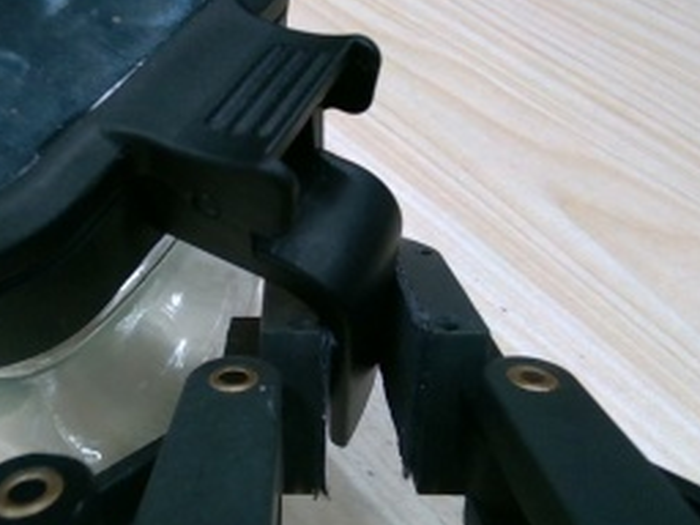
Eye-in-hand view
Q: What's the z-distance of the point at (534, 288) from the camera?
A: 16.5 centimetres
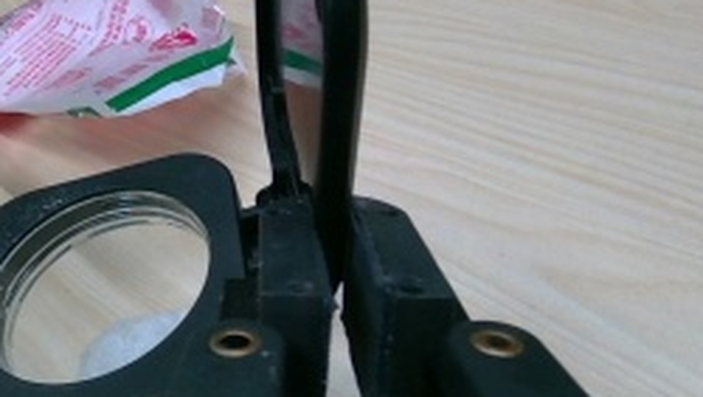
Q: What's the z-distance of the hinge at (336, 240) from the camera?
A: 9.5 centimetres
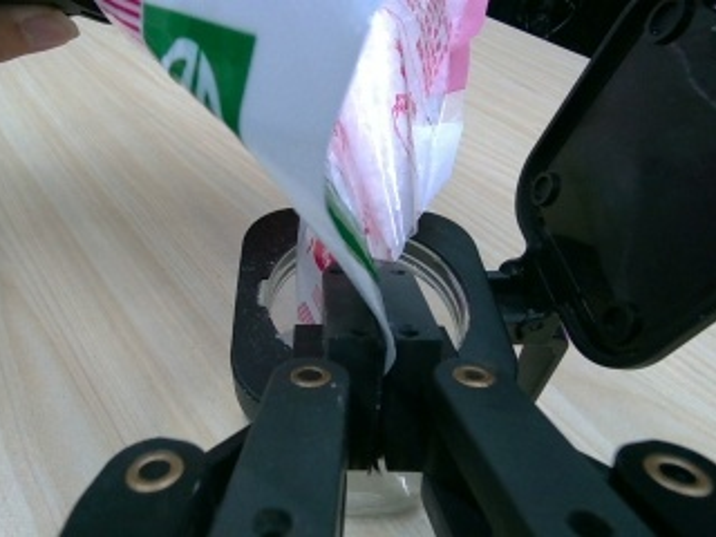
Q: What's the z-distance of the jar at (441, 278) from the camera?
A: 14.9 centimetres
